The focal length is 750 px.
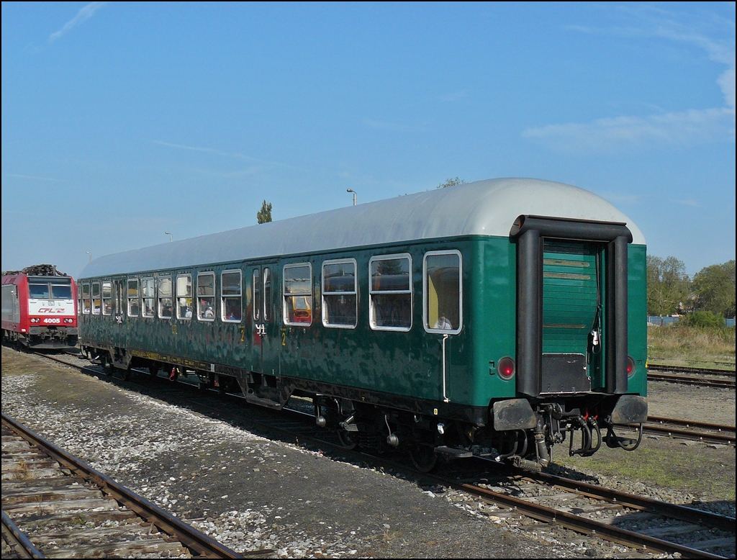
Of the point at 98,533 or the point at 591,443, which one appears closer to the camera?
the point at 98,533

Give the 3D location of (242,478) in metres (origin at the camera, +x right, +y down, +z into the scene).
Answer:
(-1.49, 2.35, 8.88)

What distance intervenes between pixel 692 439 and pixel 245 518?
7010 millimetres

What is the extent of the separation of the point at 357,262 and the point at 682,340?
25.1 m

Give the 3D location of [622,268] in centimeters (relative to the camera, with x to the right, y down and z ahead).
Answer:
(279, -12, 820)

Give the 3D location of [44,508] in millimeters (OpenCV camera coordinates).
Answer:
(-3351, 2367, 7746)

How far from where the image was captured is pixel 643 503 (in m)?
7.29

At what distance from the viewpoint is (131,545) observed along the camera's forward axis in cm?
648

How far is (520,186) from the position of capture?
8.12m

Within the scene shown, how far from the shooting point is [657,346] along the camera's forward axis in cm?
3023

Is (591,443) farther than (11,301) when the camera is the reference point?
No

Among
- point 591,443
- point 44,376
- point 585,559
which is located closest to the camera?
point 585,559

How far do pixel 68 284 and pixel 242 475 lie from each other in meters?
24.3

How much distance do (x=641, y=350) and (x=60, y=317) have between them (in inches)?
1034

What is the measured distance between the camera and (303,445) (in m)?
10.9

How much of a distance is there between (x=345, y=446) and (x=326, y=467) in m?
1.10

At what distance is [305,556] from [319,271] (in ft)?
15.8

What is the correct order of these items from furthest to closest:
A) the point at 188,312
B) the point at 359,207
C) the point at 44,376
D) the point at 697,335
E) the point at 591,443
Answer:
the point at 697,335
the point at 44,376
the point at 188,312
the point at 359,207
the point at 591,443

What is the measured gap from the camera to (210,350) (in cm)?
1391

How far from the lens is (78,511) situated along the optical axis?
7.66 m

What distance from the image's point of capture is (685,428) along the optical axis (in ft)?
38.9

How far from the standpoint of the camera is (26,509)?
7.69 meters

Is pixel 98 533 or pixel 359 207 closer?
pixel 98 533
